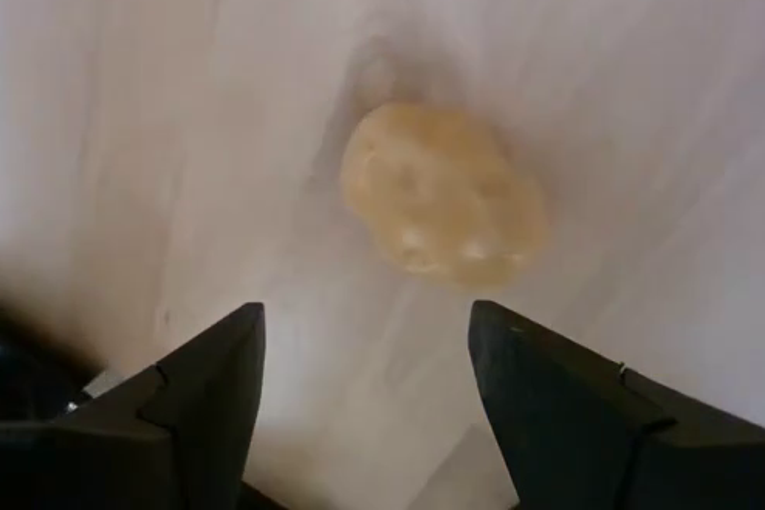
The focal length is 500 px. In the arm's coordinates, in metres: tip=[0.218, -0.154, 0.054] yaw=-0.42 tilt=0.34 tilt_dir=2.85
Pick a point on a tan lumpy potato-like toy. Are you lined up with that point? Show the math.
Tan lumpy potato-like toy: pixel (449, 208)
Spot straight below the gripper: (401, 228)
Gap right in the picture ≈ 0.016 m
Gap up in the picture ≈ 0.018 m
Picture right, in the arm's axes = (cos(yaw), sin(yaw)) = (cos(-0.42), sin(-0.42)) = (0.913, -0.408)
Picture up, in the arm's axes = (-sin(yaw), cos(yaw)) = (0.408, 0.913)
Move = gap right * picture right + gap up * picture up = 0.016 * (0.913, -0.408) + 0.018 * (0.408, 0.913) = (0.022, 0.010) m
Target = tip + move = (0.218, -0.154) + (0.022, 0.010) = (0.240, -0.144) m
Distance to move = sqrt(0.022^2 + 0.010^2) = 0.024 m
Lined up (within 0.02 m)? 0.024 >= 0.02, so no
